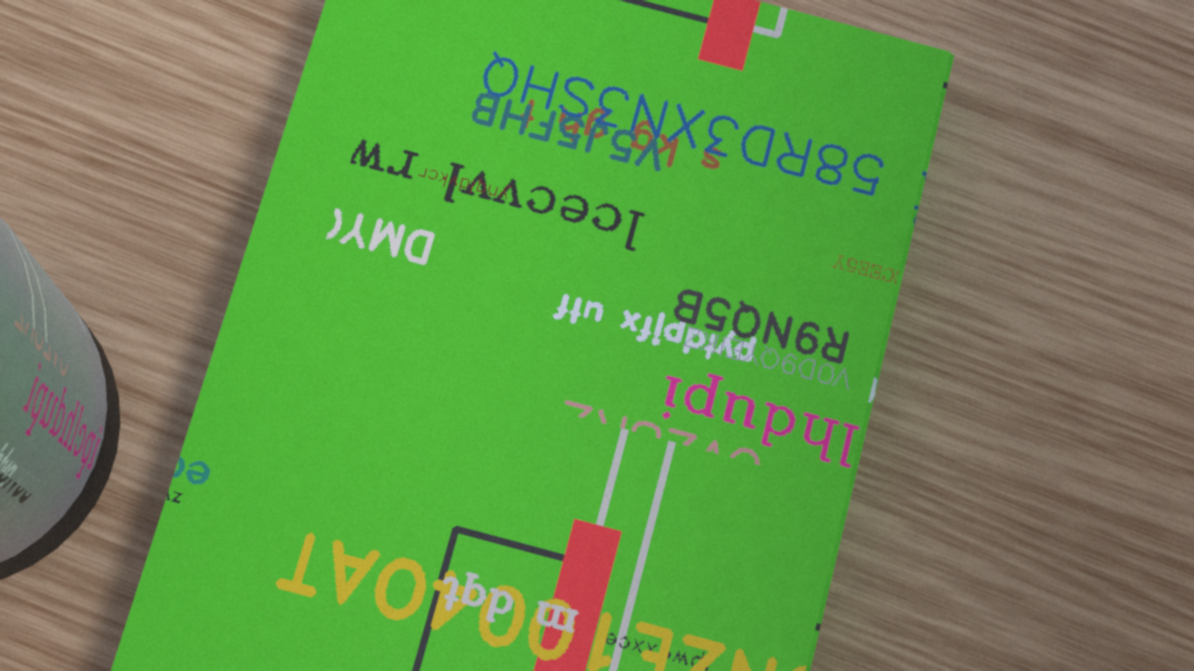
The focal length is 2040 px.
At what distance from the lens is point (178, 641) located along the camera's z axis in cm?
37.3

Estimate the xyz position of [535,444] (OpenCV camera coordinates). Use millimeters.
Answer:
(-12, 21, 385)

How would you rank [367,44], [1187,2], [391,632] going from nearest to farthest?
[391,632], [367,44], [1187,2]

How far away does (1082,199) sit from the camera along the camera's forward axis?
0.422 metres

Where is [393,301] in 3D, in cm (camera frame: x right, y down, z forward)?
(-3.9, -0.7, 39.0)

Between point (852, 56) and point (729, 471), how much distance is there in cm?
8.8

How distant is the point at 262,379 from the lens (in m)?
0.385

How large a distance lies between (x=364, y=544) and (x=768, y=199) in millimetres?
103

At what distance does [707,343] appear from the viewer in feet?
1.283

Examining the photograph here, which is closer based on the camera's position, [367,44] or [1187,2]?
[367,44]

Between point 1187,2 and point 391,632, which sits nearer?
point 391,632

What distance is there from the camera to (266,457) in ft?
1.253

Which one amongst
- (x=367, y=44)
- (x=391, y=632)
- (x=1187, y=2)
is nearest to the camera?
(x=391, y=632)

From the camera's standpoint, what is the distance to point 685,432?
38.7 centimetres

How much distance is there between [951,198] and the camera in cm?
42.1

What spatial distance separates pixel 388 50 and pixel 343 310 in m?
0.054

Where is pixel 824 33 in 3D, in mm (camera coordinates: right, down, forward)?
(45, -61, 408)

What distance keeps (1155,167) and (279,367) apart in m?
0.185

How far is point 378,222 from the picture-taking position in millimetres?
394

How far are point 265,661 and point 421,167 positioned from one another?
3.91 inches

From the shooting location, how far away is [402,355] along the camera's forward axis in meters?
0.388

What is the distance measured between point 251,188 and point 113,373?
4.7cm
